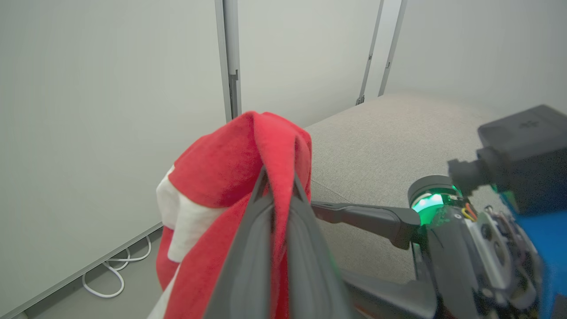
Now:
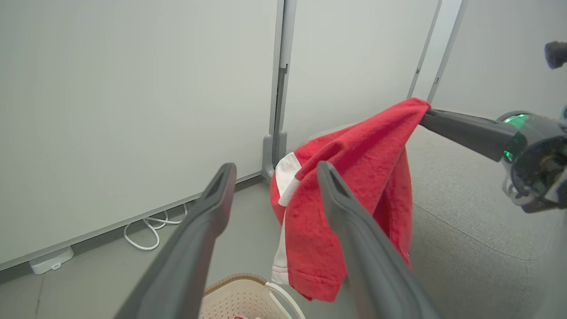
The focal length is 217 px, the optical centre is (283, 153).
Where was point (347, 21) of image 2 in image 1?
[295, 16]
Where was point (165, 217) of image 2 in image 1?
[127, 255]
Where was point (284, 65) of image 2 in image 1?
[234, 72]
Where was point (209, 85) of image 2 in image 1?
[150, 108]
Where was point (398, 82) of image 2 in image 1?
[353, 70]
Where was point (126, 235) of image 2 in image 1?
[85, 283]
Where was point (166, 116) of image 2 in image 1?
[103, 151]
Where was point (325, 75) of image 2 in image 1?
[279, 75]
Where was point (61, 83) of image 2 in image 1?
out of view
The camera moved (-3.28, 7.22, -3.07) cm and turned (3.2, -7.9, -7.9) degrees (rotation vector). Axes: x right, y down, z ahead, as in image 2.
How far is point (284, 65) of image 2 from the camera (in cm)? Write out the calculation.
Match in image 1: (234, 72)
Lens distortion: small
With the camera's turn undone = (234, 72) rotated by (-3.2, 7.9, 7.9) degrees = (275, 83)
Parallax in y = 83 - 65 = 18 px
Pixels from centre = 83 - 153 = -70 px
Depth = (focal length * move down - pixels from centre * move ahead) / parallax = (217 * 7.22 - (-70) * (-3.07)) / 18 = (1566.74 - 214.9) / 18 = 1351.84 / 18 = 75.1 cm
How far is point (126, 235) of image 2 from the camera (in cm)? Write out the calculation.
Match in image 1: (85, 283)
Lens distortion: too large to triangulate
Depth by eye ≈ 66.2 cm
